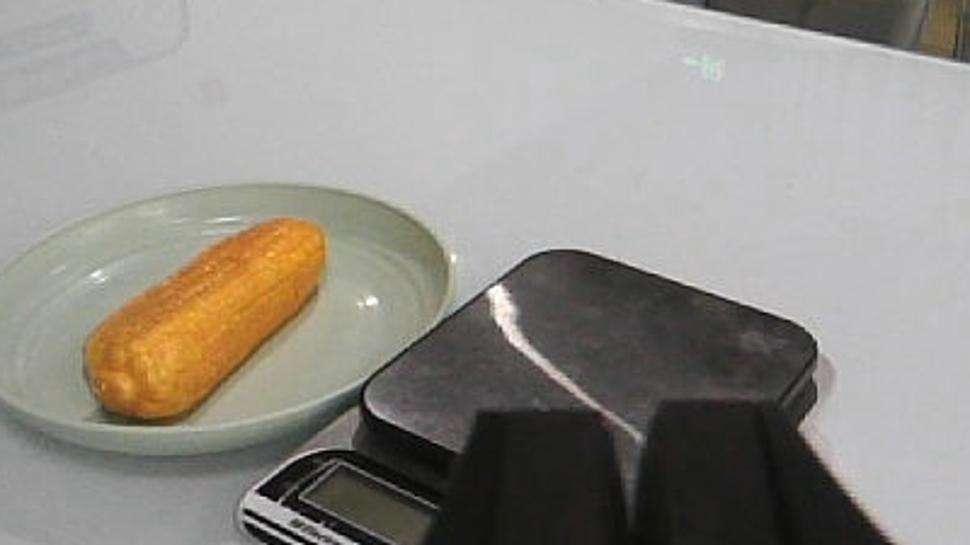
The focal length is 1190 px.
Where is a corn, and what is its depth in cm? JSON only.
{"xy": [180, 337], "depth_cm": 45.6}
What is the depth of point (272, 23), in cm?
90.9
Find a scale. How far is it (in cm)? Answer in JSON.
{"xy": [578, 330], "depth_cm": 47.5}
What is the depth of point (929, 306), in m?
0.574
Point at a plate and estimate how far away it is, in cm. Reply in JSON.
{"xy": [384, 289], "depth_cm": 55.2}
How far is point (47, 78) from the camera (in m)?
0.791
